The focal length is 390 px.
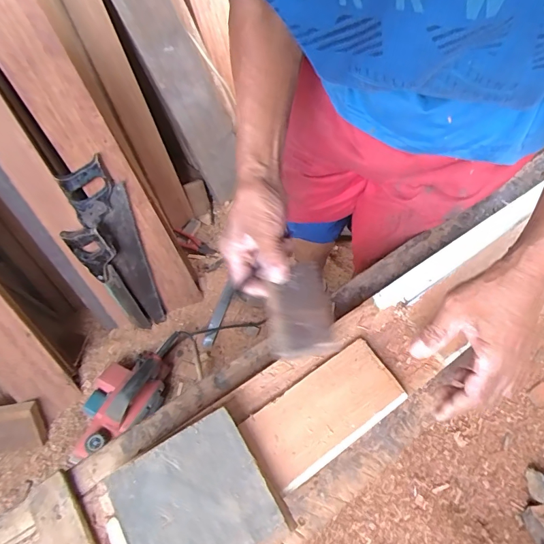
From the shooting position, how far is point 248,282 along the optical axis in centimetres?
43.3

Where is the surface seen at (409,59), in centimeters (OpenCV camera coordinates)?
(10.0, -15.4, 27.4)

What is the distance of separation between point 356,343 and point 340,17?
291mm

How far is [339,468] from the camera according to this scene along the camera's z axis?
39.4 cm

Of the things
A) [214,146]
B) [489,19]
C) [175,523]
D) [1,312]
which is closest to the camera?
[489,19]

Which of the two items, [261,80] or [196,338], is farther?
[196,338]

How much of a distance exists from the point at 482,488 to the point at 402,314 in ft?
1.265

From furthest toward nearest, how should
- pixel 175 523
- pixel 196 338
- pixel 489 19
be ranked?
1. pixel 196 338
2. pixel 175 523
3. pixel 489 19

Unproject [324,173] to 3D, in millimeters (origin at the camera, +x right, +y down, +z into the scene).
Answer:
(88, -164, 646)

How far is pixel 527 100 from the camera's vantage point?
29.3 cm

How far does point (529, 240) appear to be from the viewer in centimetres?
33.1

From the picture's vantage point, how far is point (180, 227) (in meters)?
1.266

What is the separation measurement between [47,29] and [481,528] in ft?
3.469

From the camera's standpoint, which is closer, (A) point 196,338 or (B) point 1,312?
(B) point 1,312

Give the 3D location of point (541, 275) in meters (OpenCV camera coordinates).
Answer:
(0.230, 0.003, 0.324)

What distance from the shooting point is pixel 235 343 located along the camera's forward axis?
108.2 cm

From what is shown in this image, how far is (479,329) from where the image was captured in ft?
1.110

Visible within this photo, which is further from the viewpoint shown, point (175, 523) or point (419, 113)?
point (419, 113)

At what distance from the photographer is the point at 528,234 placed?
13.39 inches

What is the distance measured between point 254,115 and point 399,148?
203 mm

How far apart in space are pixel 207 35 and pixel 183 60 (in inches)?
8.96

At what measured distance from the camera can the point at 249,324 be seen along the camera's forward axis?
1.101m

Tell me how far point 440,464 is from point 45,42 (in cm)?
94.9
